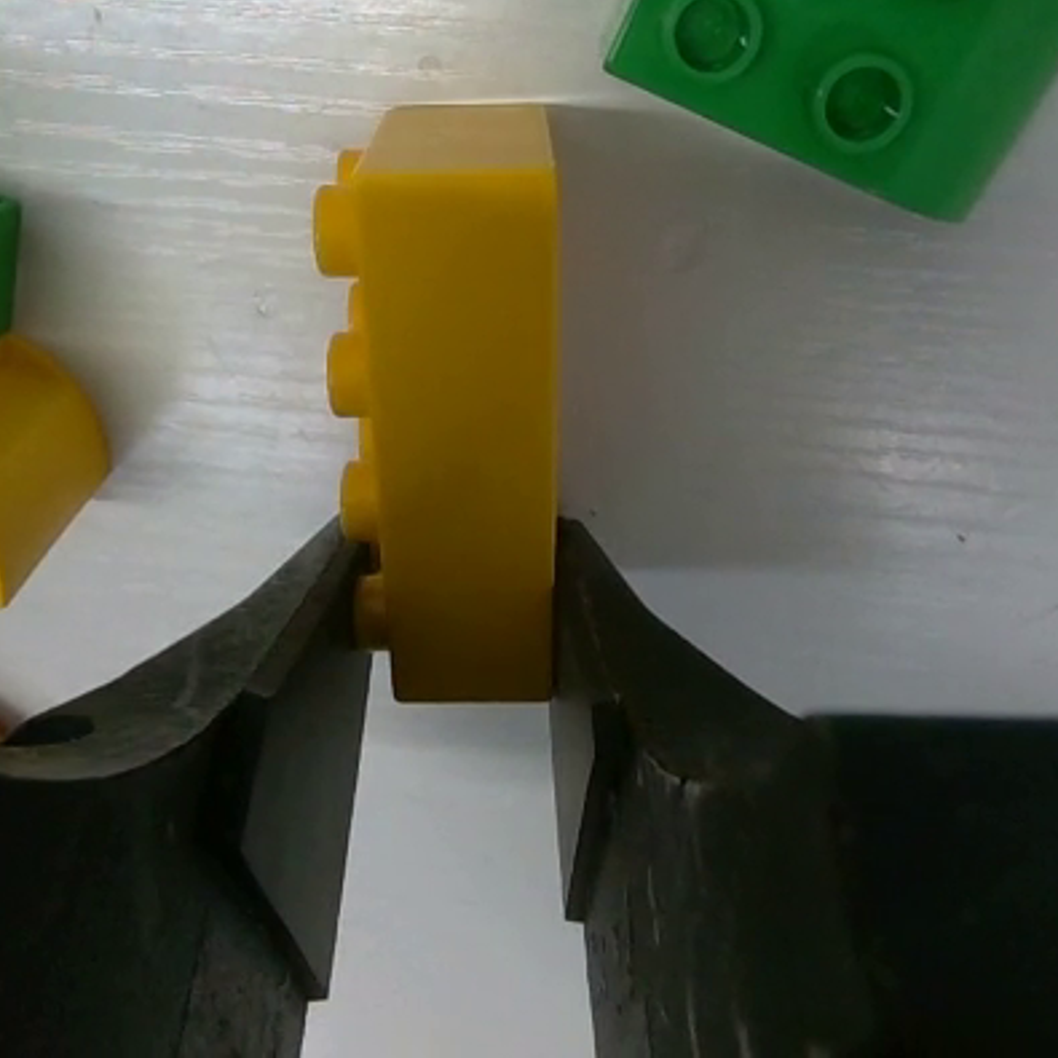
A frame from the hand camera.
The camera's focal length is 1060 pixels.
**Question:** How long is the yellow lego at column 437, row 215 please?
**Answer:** About 6.9 centimetres.

